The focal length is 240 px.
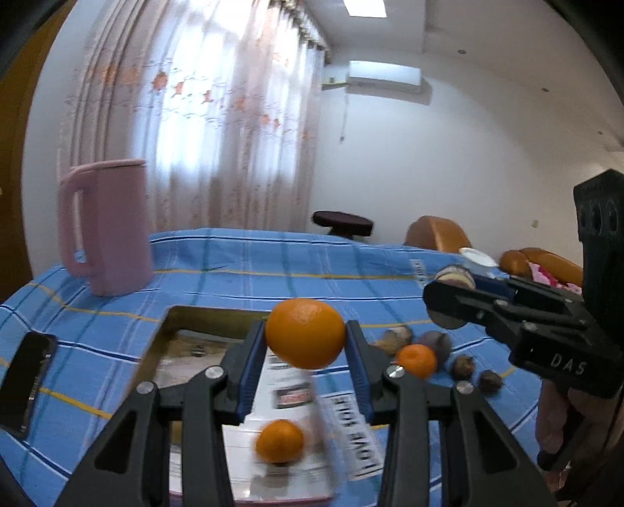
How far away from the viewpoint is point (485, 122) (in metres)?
1.72

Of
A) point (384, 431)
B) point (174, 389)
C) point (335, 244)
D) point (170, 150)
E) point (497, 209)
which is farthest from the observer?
point (497, 209)

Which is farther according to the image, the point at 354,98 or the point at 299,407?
the point at 354,98

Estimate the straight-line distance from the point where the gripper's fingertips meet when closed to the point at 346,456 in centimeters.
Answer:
12.4

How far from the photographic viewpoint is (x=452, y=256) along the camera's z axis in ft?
1.88

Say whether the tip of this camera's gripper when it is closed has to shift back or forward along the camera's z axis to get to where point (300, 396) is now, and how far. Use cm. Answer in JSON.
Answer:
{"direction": "forward", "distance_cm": 7.1}

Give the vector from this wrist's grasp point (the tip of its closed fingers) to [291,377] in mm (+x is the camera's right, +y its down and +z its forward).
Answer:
(-13, 77, 91)

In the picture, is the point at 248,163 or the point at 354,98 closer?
the point at 248,163

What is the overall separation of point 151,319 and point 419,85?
2.83 metres

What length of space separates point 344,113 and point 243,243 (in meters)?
2.52

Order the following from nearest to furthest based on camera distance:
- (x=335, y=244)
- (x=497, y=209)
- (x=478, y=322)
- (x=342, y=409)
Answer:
(x=478, y=322), (x=342, y=409), (x=335, y=244), (x=497, y=209)

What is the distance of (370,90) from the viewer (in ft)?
6.77

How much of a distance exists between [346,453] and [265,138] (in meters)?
1.87

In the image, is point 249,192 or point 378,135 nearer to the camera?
point 249,192

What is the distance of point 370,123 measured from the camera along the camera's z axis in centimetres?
221.4

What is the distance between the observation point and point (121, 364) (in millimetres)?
182

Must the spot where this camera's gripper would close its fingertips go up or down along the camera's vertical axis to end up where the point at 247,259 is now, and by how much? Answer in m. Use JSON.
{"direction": "up", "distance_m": 0.050}

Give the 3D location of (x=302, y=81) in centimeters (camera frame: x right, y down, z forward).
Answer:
(-3.0, -176.6, 177.3)

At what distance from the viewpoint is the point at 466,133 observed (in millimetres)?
1866

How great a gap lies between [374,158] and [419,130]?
632 mm

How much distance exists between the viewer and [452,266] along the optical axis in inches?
5.37

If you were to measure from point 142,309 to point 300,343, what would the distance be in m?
0.29

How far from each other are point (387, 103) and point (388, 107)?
0.06m

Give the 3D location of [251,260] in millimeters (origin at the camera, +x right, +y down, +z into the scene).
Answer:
(-103, -13, 450)

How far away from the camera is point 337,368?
9.66 inches

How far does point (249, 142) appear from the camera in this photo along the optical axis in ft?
4.63

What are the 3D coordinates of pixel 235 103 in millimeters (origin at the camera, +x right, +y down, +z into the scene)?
(-418, -987, 1147)
